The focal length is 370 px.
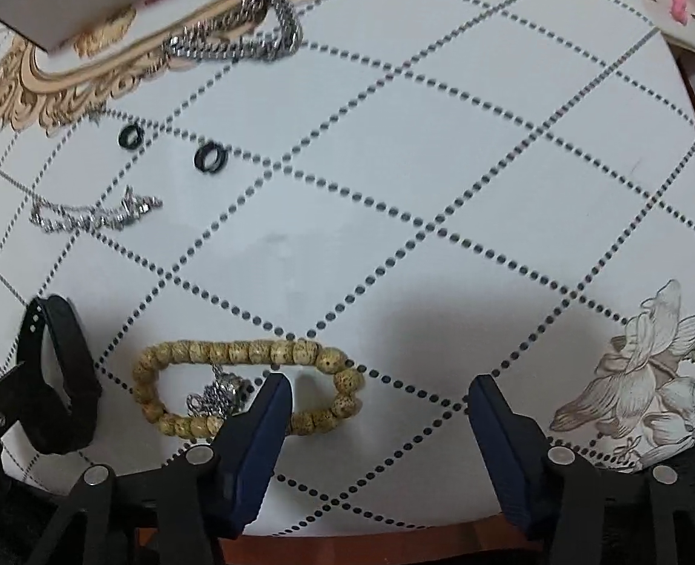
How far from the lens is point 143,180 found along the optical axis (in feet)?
0.478

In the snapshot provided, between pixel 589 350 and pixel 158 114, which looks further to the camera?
pixel 158 114

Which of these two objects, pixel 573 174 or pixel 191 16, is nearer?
pixel 573 174

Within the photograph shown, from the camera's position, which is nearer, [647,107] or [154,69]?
[647,107]

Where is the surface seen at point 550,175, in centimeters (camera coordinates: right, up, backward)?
(7.9, 4.3, -12.7)

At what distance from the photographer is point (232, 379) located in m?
0.139

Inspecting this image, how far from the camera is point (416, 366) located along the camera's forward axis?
13.2 centimetres

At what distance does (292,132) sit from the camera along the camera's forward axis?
0.139 m

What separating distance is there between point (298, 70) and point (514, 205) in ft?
0.342

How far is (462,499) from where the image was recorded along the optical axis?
129 mm

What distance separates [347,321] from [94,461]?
15.8 centimetres

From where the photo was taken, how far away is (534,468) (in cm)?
6.8

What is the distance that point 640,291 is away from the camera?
0.399ft

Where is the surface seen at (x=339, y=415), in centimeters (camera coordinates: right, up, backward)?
(-0.3, -4.8, -13.1)

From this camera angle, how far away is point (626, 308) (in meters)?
0.123

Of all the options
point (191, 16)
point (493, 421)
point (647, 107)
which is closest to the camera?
point (493, 421)

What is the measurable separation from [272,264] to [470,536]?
14.1 centimetres

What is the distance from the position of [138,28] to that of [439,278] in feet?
0.691

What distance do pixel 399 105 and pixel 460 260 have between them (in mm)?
65

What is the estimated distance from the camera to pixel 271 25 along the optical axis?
0.463 ft

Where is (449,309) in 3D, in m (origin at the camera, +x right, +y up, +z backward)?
(0.037, -0.010, -0.131)

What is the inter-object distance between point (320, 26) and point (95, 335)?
17.5 cm

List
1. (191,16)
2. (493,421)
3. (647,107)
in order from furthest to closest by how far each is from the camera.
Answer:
(191,16) → (647,107) → (493,421)
